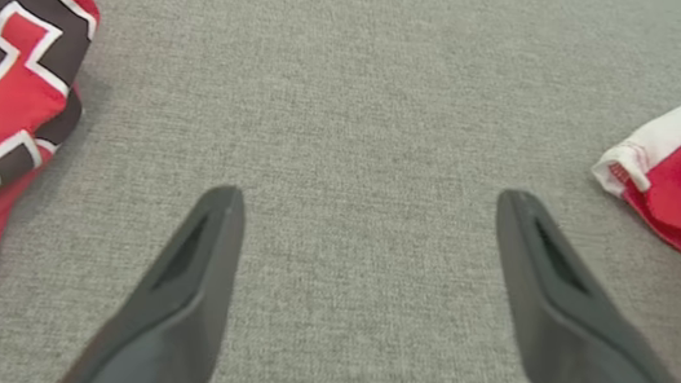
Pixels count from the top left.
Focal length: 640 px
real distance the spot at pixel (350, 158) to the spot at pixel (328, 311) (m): 0.063
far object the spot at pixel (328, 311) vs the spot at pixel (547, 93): spot at pixel (547, 93)
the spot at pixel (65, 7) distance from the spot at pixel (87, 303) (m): 0.094
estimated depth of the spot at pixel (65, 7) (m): 0.197
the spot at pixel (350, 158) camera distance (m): 0.225
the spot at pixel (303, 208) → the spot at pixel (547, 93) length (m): 0.134
